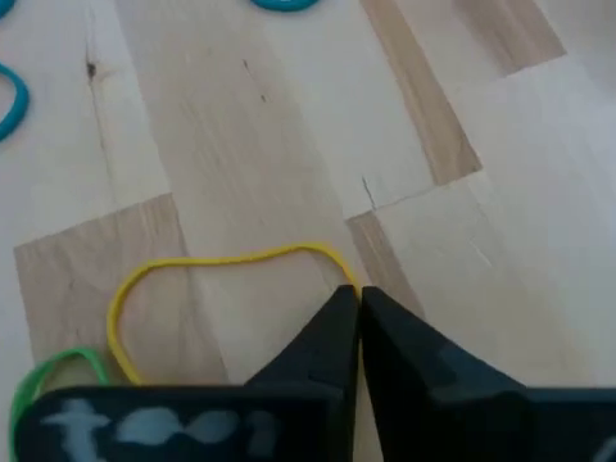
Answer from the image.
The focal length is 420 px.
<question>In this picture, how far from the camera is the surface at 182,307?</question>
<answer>About 0.113 m</answer>
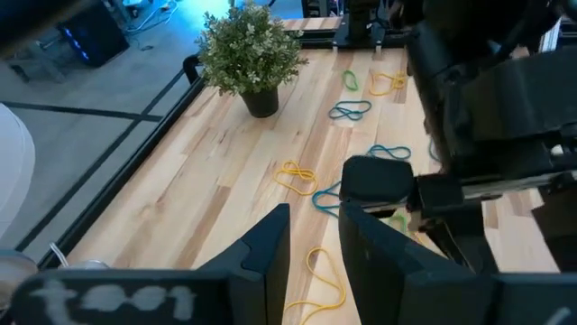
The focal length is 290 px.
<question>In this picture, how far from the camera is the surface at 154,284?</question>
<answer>About 0.035 m</answer>
